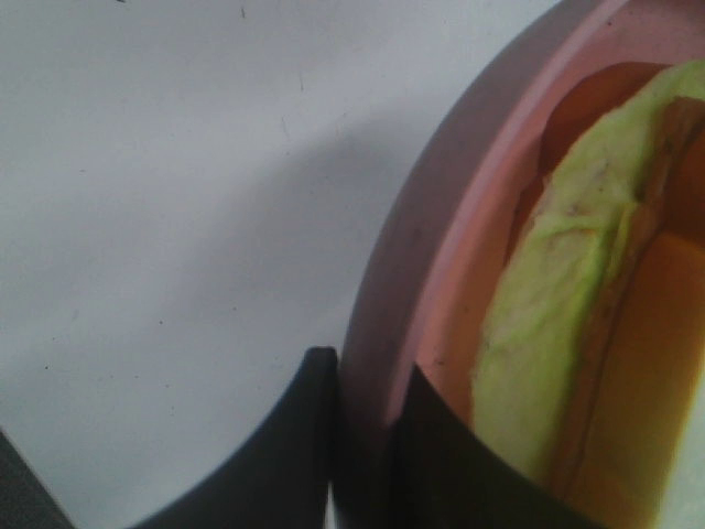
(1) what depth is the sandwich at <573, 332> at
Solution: It's about 0.120 m away.
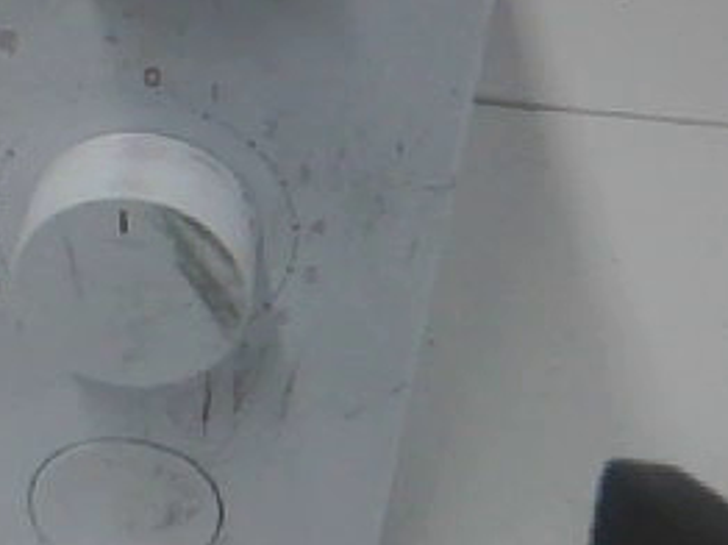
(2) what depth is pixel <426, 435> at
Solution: It's about 0.355 m away.
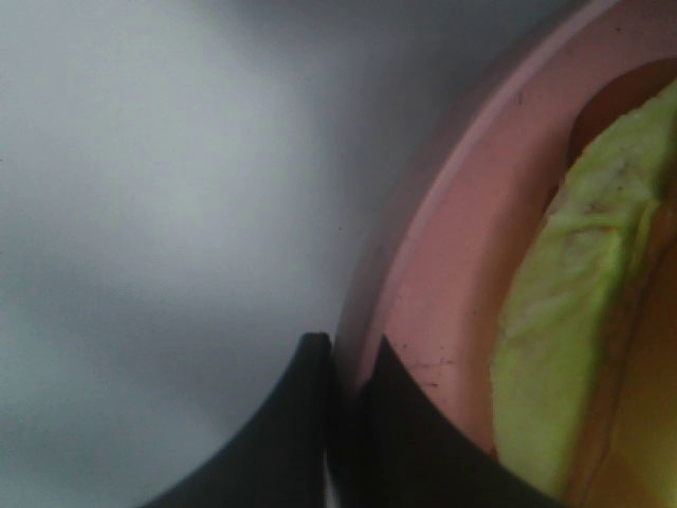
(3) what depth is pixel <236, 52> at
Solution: It's about 0.188 m away.
